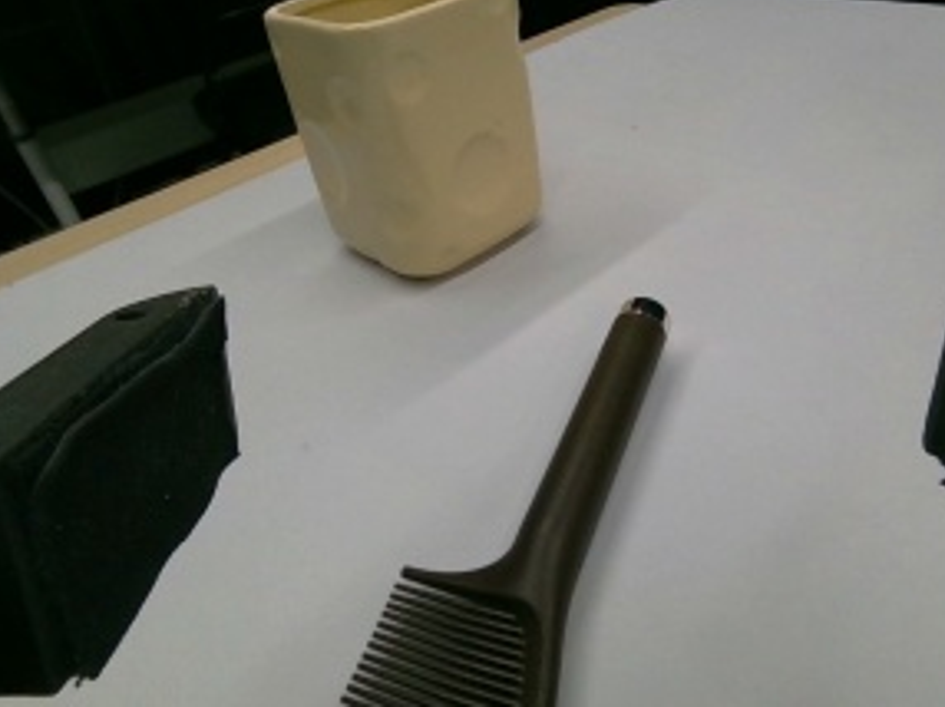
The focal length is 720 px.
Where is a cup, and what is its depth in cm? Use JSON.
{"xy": [414, 113], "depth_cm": 26.3}
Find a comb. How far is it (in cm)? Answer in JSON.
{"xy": [556, 523], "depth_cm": 18.5}
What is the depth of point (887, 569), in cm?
17.9
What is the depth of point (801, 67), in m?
0.471
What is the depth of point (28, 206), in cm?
155.8
